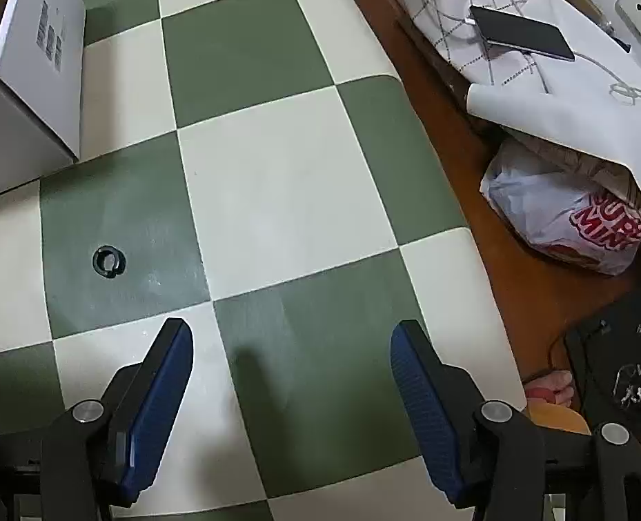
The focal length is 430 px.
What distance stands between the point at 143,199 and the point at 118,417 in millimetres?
117

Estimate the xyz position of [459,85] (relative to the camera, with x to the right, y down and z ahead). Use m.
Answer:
(0.205, -0.247, 0.555)

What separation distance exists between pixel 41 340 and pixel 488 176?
61.7cm

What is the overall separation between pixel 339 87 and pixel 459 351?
12.5 centimetres

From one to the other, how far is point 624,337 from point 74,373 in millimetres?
720

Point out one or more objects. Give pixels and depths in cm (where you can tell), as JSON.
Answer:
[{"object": "phone", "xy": [522, 34], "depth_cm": 47.5}, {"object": "plastic bag", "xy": [570, 220], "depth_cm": 49.0}, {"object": "dark green ring", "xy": [108, 261]}]

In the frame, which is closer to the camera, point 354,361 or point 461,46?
point 354,361

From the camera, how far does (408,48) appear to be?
709 mm

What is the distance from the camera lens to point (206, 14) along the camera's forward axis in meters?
0.195

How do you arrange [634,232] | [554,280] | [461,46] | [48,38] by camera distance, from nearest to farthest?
[48,38] → [634,232] → [461,46] → [554,280]

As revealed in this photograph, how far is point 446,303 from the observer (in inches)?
6.27

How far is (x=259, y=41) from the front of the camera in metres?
0.189

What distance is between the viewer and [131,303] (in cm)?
15.9

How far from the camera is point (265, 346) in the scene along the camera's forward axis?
0.156 m

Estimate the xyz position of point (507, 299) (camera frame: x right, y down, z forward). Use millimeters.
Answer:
(280, 63, 594)

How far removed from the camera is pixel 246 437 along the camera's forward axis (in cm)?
14.7

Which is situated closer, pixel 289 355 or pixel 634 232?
pixel 289 355

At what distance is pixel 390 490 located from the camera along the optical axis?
142mm
